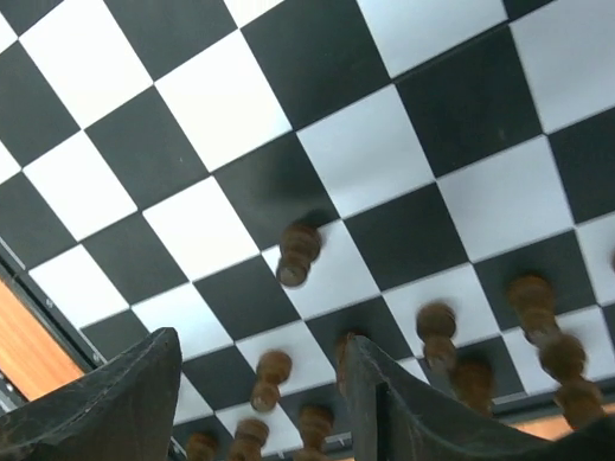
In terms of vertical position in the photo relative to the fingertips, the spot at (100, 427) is further down.
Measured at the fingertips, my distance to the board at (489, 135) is 9.8 cm.
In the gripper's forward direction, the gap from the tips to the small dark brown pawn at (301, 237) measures 5.1 cm.
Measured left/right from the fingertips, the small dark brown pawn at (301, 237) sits 1.3 cm right.
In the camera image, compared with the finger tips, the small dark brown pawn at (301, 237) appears higher.
